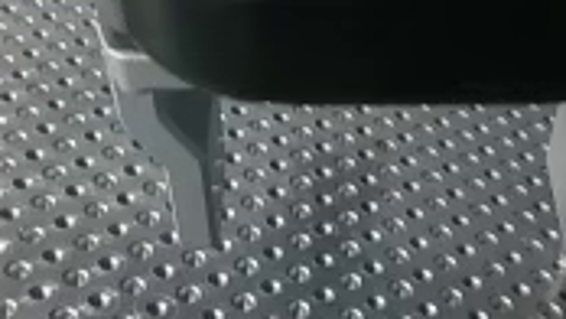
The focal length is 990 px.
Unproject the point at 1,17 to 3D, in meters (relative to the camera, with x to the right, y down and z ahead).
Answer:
(-0.138, -0.069, 0.493)

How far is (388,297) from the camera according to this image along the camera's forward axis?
1.218 ft

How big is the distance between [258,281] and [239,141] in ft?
0.300

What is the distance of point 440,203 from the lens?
0.430m

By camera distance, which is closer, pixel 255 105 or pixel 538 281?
pixel 538 281

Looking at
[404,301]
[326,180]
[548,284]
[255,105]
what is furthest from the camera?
[255,105]

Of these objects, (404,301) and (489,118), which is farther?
(489,118)

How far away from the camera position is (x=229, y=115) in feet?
1.501

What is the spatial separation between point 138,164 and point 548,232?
179 millimetres

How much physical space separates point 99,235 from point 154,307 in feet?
0.132

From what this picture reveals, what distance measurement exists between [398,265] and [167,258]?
9.1 centimetres

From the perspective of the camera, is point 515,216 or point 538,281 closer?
point 538,281

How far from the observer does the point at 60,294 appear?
34.4 centimetres

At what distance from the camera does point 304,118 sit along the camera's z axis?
0.464 m

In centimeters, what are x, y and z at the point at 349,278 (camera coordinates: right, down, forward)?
(2.6, 4.6, 37.9)

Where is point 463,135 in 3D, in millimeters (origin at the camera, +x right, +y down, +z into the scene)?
(88, -12, 481)

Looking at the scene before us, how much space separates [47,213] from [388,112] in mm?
182

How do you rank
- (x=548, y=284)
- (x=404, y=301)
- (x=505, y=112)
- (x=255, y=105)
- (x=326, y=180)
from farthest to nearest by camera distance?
(x=505, y=112)
(x=255, y=105)
(x=326, y=180)
(x=548, y=284)
(x=404, y=301)

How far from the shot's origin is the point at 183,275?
36.2 centimetres

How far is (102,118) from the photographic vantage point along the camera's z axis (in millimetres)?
437

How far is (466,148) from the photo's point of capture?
1.539ft

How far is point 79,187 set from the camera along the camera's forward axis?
395mm

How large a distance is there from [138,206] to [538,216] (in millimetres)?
175
